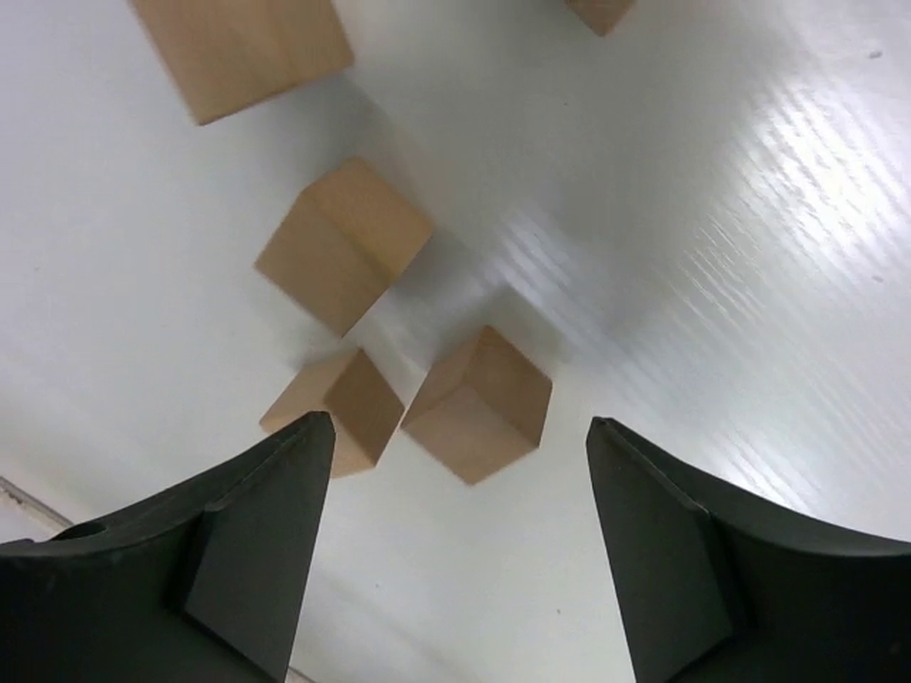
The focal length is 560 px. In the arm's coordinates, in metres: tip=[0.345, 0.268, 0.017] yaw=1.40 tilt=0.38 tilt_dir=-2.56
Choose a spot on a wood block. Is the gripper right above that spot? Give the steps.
Wood block: pixel (232, 53)
Spot straight below the gripper: (461, 415)
Error right in the picture ≈ -0.048 m
Error up in the picture ≈ 0.087 m
Picture right, in the arm's axes = (cos(yaw), sin(yaw)) = (cos(1.40), sin(1.40)) = (0.170, 0.985)
Picture up, in the arm's axes = (-sin(yaw), cos(yaw)) = (-0.985, 0.170)
Move = error right · picture right + error up · picture up = -0.048 · (0.170, 0.985) + 0.087 · (-0.985, 0.170) = (-0.094, -0.032) m
Target = tip + move = (0.345, 0.268) + (-0.094, -0.032) = (0.251, 0.236) m
Length of the move = √((-0.094)² + (-0.032)²) = 0.099 m
Lined up (within 0.02 m)? 0.099 ≥ 0.02, so no
